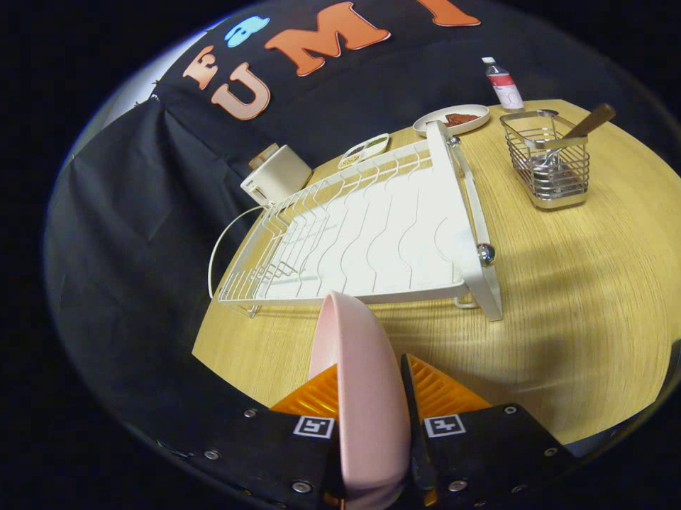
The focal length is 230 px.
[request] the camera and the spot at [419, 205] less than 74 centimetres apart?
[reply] Yes
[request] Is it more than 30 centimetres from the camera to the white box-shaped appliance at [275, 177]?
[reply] Yes
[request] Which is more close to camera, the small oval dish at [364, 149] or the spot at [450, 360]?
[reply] spot at [450, 360]
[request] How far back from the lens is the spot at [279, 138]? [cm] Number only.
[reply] 83.7
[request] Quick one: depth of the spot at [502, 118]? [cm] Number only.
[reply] 16.7
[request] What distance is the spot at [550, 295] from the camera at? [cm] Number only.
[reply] 13.0
